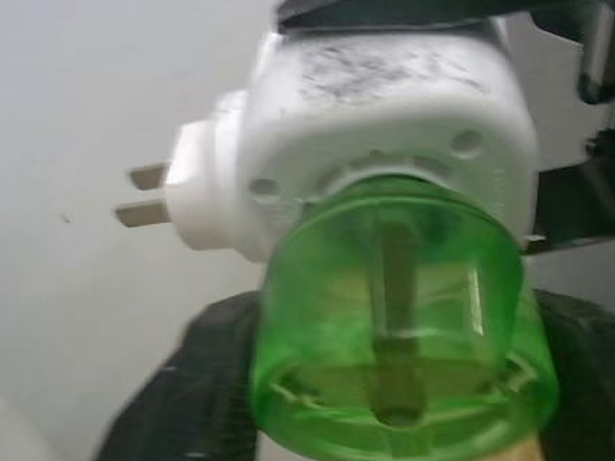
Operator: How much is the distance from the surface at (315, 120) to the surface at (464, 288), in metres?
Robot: 0.032 meters
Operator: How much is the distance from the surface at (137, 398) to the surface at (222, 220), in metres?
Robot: 0.038 meters
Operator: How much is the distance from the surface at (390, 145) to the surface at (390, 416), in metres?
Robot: 0.038 meters
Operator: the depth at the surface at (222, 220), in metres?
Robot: 0.099 meters
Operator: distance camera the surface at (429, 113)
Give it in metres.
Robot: 0.080 meters
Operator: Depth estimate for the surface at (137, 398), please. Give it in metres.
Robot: 0.069 meters
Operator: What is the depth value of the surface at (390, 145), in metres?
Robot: 0.083 meters
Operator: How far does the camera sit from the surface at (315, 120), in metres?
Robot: 0.081 meters
